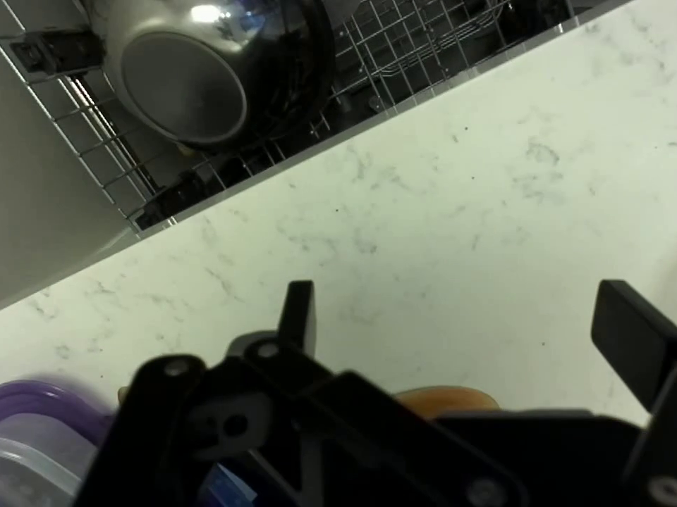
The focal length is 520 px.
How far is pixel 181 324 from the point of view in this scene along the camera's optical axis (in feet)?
1.288

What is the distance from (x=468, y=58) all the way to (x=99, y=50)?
1.487 ft

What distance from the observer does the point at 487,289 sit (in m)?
0.348

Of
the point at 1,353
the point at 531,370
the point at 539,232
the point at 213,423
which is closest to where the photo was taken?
the point at 213,423

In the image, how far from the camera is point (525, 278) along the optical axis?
341mm

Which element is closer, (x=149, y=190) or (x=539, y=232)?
(x=539, y=232)

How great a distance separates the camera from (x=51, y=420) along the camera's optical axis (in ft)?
1.319

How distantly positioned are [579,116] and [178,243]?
26.9 cm

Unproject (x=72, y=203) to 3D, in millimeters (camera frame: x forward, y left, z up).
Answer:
(678, 339, 65)

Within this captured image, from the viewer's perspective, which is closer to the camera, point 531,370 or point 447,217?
point 447,217

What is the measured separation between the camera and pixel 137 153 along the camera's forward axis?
0.656 metres

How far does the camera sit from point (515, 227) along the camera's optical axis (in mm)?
327

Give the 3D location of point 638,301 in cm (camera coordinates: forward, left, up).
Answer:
(13.7, -8.1, -1.3)

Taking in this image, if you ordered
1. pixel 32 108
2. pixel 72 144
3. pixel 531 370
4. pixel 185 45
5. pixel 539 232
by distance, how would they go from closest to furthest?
pixel 539 232, pixel 531 370, pixel 185 45, pixel 72 144, pixel 32 108

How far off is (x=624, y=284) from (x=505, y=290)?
0.204 metres

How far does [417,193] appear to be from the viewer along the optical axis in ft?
1.072

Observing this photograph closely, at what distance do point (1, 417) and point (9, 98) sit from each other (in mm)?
413

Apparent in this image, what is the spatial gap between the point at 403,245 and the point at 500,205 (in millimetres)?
67

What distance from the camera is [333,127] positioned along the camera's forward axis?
695 mm

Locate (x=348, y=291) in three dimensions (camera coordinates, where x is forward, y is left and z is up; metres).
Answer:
(0.362, -0.007, -0.026)

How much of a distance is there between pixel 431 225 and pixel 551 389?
0.523 feet

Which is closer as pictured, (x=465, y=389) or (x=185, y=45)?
(x=465, y=389)

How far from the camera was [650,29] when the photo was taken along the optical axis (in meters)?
0.273
